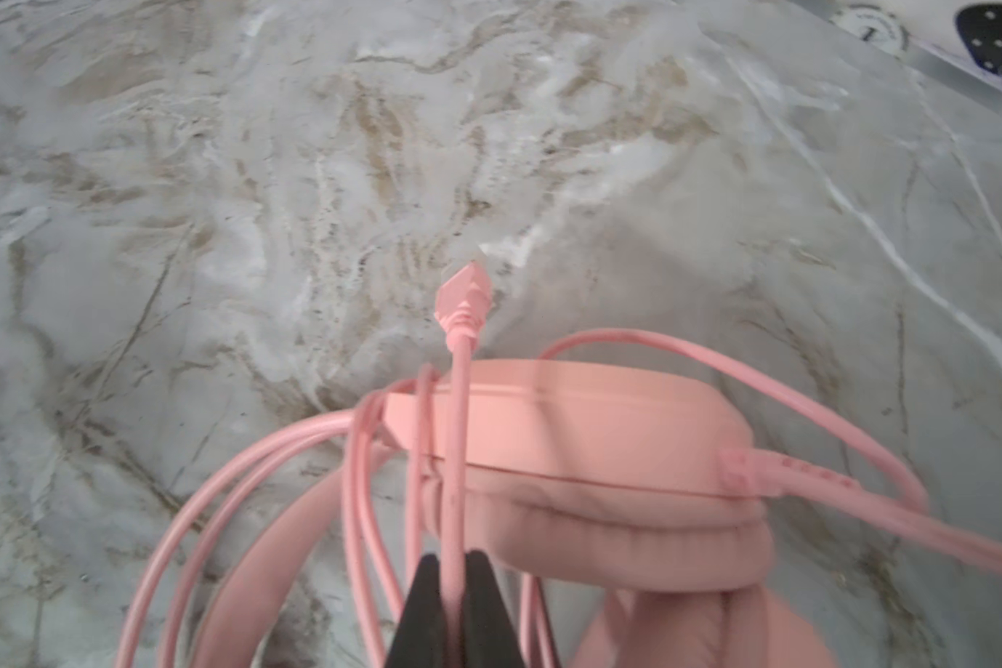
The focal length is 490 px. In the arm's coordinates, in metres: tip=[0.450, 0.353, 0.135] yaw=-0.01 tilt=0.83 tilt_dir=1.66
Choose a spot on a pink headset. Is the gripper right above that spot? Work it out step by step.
Pink headset: at (534, 450)
Spot straight below the gripper: (477, 532)
Error right in the image ≈ 0.019 m
Error up in the image ≈ 0.023 m
Image right, in the arm's axes = (cos(yaw), sin(yaw)) = (cos(-0.01), sin(-0.01)) = (1.000, -0.010)
Image up, in the arm's axes = (-sin(yaw), cos(yaw)) = (0.010, 1.000)
Move = error right × image right + error up × image up = 0.019 × (1.000, -0.010) + 0.023 × (0.010, 1.000) = (0.019, 0.023) m
Target = tip + move = (0.450, 0.353) + (0.019, 0.023) = (0.469, 0.376) m
Distance to move = √(0.019² + 0.023²) = 0.030 m
Lined up (within 0.02 m)? 0.030 ≥ 0.02, so no
